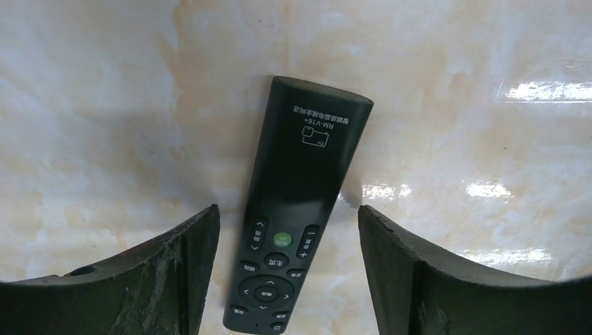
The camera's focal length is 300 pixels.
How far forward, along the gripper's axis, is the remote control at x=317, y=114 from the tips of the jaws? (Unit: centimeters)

1.1 centimeters from the fingertips.

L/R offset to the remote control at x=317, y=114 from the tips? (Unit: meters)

Maybe 0.012 meters to the right.

